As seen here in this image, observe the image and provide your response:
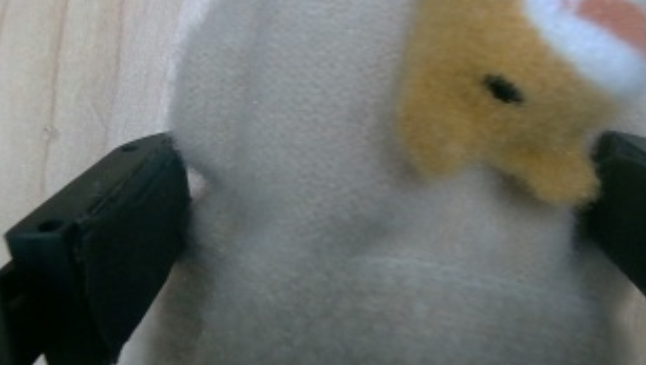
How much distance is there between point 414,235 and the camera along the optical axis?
0.228 ft

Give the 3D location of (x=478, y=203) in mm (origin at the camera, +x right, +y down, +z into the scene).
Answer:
(24, 3, 71)

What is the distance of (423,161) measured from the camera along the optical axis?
7.0 centimetres

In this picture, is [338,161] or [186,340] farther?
[186,340]

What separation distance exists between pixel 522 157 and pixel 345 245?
1.23 inches

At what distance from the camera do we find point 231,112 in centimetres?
8.0

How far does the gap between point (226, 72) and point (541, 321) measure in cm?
6.6

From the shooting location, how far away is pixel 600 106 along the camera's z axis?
0.201ft

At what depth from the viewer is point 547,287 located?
0.232 ft

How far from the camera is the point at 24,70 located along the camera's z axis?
0.383 feet

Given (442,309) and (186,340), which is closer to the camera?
(442,309)

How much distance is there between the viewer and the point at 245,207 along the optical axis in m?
0.079

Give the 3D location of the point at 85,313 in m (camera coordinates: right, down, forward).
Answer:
(-0.032, 0.018, 0.065)

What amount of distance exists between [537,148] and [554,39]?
0.70 inches

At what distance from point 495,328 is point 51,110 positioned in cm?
11.0

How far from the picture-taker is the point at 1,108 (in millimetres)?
116

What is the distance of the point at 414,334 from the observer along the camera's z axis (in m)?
0.065

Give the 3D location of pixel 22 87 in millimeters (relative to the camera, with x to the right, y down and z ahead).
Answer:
(-73, -23, 116)

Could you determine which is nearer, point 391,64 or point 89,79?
point 391,64

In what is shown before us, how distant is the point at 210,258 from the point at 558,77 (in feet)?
0.229

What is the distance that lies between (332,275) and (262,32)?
0.041 metres
